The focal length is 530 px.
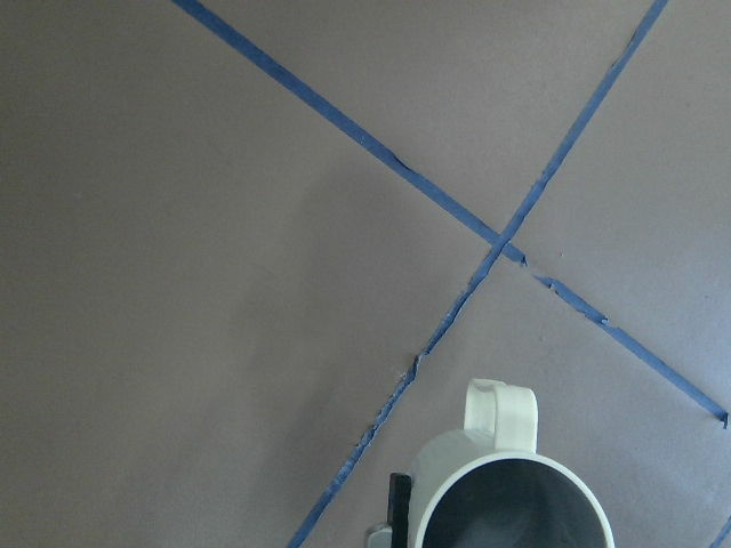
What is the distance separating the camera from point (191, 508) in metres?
0.381

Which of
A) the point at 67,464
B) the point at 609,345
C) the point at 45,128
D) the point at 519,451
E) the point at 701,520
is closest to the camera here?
the point at 519,451

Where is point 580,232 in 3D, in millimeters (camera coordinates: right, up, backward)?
(173, 36, -427)

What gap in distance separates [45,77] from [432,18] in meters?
0.249

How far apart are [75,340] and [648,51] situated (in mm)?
469

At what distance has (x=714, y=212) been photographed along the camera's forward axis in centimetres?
45.9

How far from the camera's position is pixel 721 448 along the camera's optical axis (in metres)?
0.511

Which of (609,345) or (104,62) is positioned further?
(609,345)

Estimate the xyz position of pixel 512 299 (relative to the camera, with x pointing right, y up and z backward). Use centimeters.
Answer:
(11.6, -1.8, -42.1)

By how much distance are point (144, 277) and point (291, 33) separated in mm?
186

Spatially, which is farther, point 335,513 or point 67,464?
point 335,513

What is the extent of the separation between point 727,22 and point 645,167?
136mm

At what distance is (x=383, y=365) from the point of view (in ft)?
1.318

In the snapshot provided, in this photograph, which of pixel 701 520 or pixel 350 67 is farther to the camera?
pixel 701 520

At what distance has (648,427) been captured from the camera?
482 mm

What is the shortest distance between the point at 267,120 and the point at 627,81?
0.282m

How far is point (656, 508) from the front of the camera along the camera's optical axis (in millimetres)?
502

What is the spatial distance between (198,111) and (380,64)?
0.126 meters

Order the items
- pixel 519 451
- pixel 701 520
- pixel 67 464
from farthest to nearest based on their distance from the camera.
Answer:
pixel 701 520
pixel 67 464
pixel 519 451

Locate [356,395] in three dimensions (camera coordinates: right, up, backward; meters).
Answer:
(-0.007, -0.089, -0.400)

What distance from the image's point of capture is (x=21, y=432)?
0.343 meters

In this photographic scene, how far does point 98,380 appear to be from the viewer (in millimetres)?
350

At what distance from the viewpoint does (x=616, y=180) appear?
0.428m
